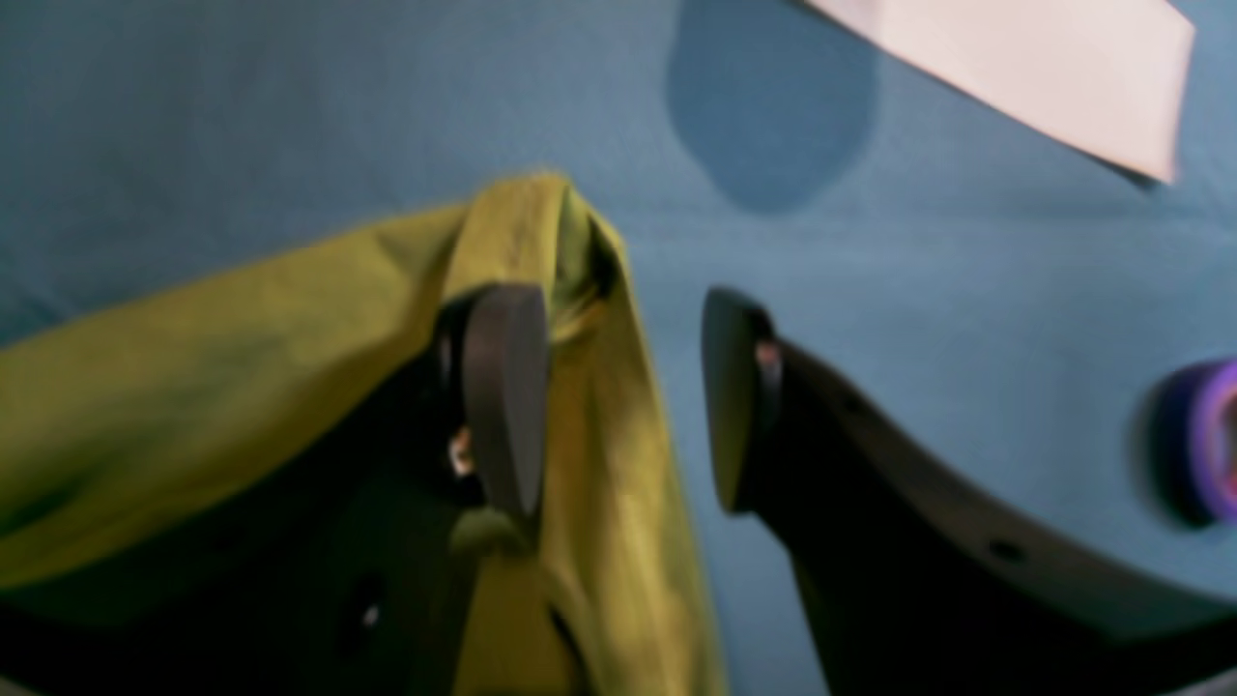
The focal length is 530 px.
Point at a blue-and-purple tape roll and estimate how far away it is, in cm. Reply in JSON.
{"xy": [1195, 409], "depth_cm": 15.3}
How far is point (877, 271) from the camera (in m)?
0.164
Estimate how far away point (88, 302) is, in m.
0.148
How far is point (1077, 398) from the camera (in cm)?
16.4
